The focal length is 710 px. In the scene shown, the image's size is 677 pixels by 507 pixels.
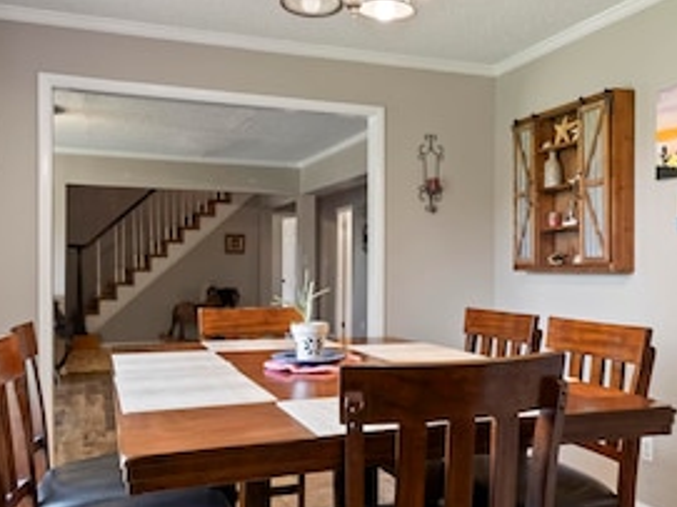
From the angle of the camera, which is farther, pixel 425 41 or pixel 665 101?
pixel 425 41

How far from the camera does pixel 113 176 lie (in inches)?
305

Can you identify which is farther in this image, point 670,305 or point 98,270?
point 98,270

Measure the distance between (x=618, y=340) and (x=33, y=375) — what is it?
1.71 meters

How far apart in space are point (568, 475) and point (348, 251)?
6018mm

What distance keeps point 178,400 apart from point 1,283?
2168 mm

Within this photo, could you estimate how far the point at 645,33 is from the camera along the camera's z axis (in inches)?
127

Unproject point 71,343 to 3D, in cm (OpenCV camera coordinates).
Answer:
(-358, 124, 985)

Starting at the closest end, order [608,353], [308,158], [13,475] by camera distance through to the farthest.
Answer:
[13,475]
[608,353]
[308,158]

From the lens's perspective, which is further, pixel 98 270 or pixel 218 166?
pixel 98 270

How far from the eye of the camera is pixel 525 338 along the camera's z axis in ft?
8.12

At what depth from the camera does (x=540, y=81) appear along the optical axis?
396 cm

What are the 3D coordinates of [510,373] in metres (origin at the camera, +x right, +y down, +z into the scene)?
(0.30, 0.21, 1.20)

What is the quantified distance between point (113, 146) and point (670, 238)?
18.5 feet

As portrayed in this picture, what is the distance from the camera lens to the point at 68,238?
1040 cm

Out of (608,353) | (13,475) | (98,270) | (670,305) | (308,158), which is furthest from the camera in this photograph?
(98,270)

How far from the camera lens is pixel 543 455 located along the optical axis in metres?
1.26

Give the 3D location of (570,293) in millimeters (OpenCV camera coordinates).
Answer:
(1248, 219, 3718)

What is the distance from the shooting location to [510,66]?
4220 millimetres

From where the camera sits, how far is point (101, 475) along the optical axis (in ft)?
6.61

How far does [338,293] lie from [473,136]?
391 cm

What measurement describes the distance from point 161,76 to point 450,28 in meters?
1.50

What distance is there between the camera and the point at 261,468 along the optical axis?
4.18 feet
